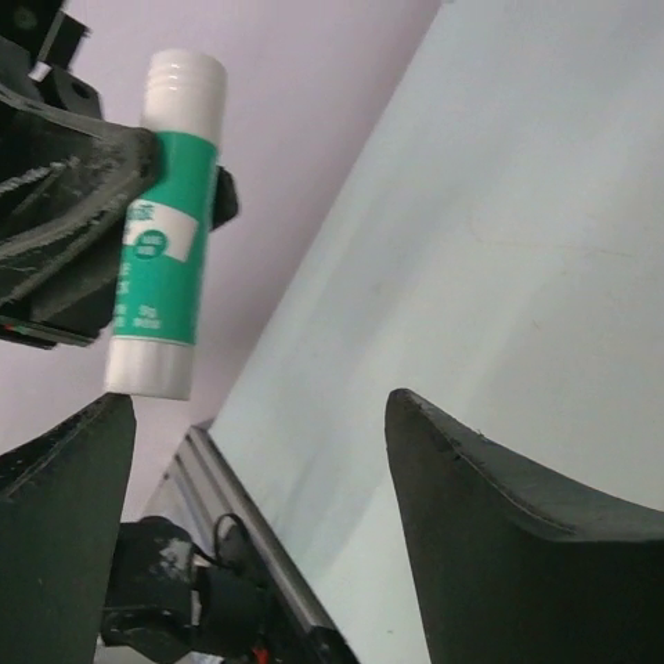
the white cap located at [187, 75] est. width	0.02 meters
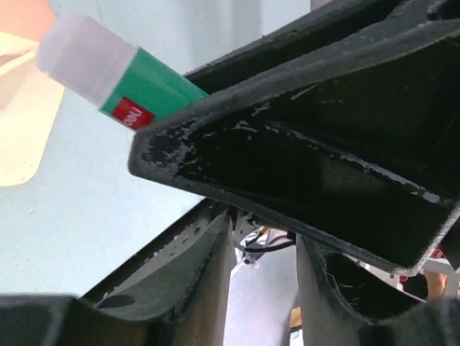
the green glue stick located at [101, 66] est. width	0.02 meters
